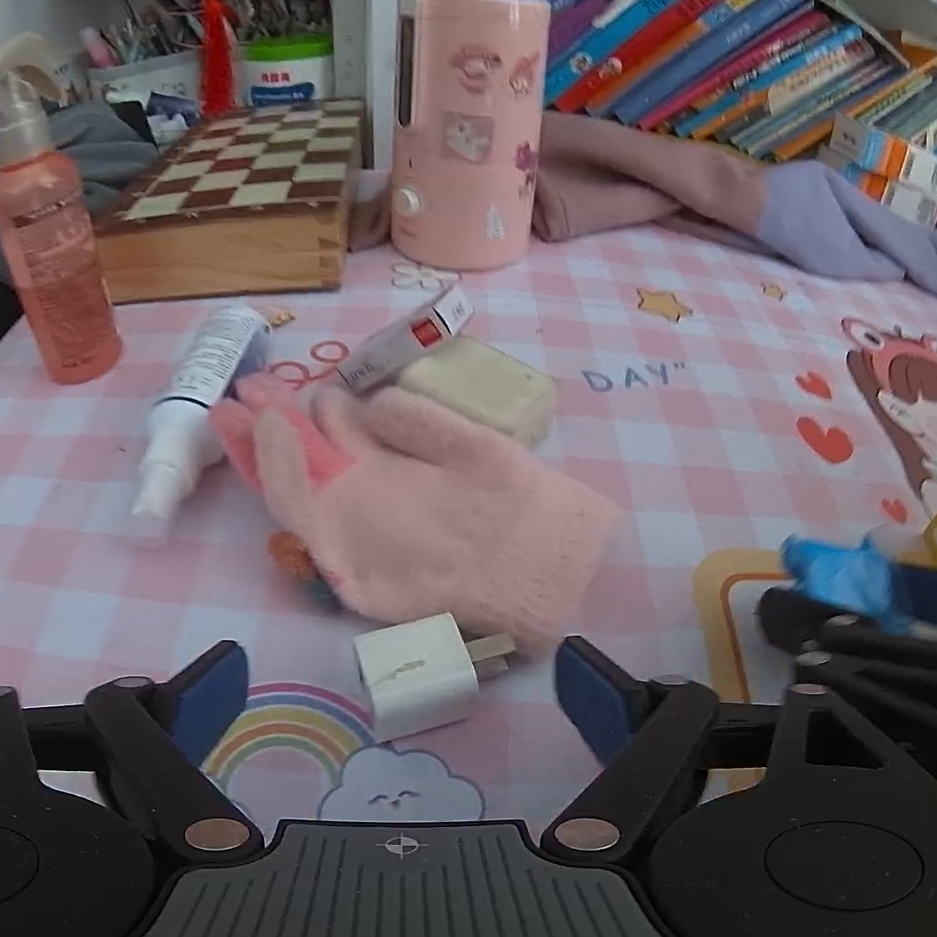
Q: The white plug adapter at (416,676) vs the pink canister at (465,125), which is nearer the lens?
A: the white plug adapter
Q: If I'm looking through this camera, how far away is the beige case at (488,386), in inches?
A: 9.2 in
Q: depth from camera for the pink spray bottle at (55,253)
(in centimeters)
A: 23.1 cm
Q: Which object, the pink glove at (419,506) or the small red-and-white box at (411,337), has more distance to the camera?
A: the small red-and-white box
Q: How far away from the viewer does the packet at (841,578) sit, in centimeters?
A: 16.1 cm
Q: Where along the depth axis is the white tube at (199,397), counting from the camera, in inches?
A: 8.8 in
